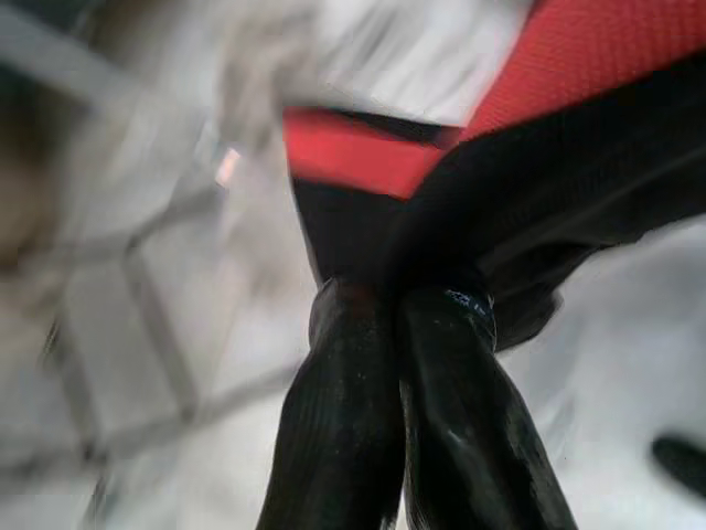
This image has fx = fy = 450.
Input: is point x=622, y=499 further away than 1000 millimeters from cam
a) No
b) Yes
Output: a
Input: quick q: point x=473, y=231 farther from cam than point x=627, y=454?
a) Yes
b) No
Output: b
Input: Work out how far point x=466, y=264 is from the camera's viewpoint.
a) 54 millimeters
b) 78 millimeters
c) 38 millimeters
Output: b
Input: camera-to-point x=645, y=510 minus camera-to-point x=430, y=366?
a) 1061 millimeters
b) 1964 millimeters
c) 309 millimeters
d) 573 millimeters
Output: d
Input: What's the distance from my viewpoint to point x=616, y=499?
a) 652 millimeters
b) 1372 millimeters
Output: a
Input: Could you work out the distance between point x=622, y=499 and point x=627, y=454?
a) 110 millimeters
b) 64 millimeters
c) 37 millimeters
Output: b
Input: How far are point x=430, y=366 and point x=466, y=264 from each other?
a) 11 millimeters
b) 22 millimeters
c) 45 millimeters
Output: b
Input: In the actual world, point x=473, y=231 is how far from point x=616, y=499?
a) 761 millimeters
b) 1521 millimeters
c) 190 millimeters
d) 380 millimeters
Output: a
